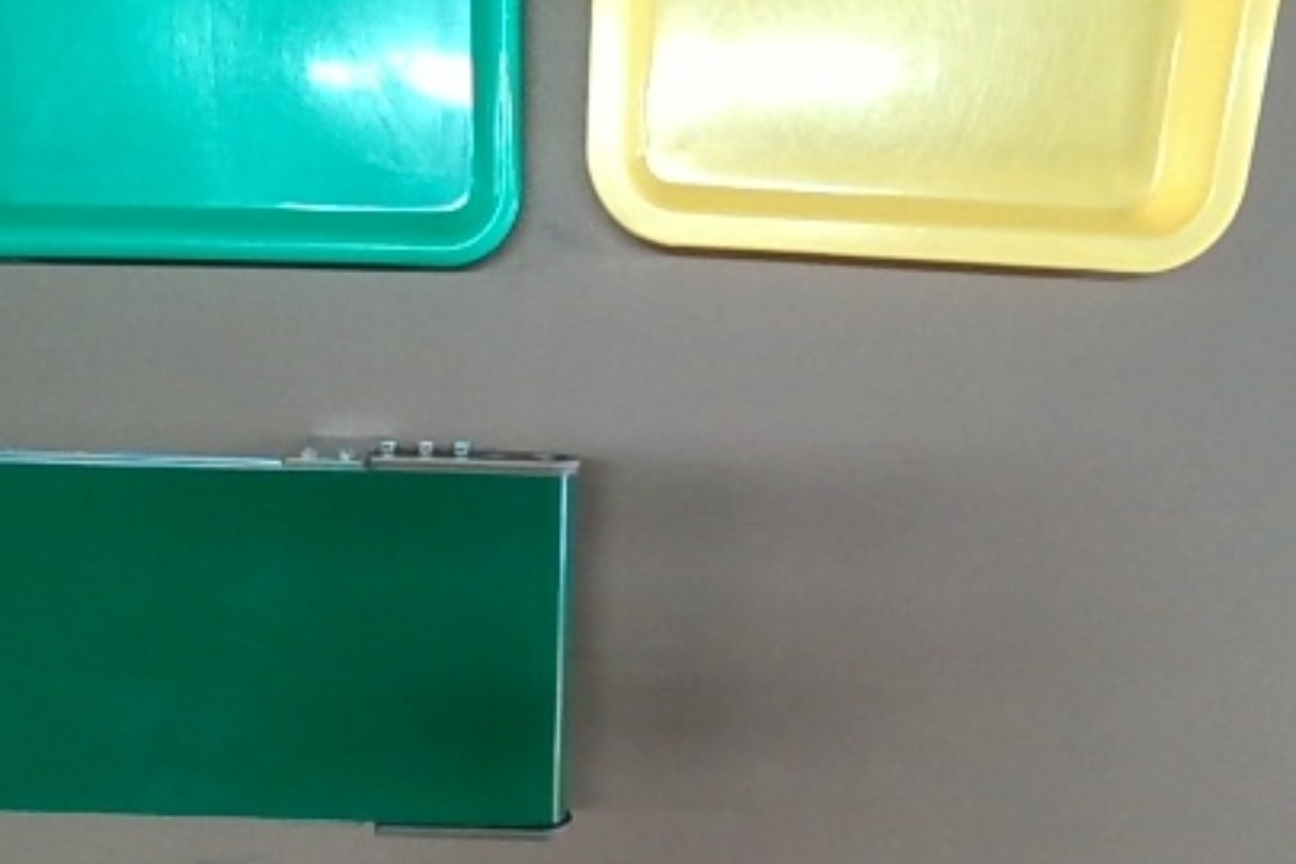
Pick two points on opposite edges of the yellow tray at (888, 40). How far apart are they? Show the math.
Real size: about 26.5 cm
Edge pixels: (593, 48), (1268, 48)
Size in pixels = 1268 - 593 = 675 px
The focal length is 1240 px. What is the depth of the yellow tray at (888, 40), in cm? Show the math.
Depth = focal length * real size / size in pixels = 1240 * 26.5 / 675 = 48.7 cm
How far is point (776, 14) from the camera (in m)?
0.50
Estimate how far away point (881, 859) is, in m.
0.60
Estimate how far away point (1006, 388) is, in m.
0.54
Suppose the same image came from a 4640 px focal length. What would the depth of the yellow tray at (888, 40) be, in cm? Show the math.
Depth = focal length * real size / size in pixels = 4640 * 26.5 / 675 = 182.2 cm
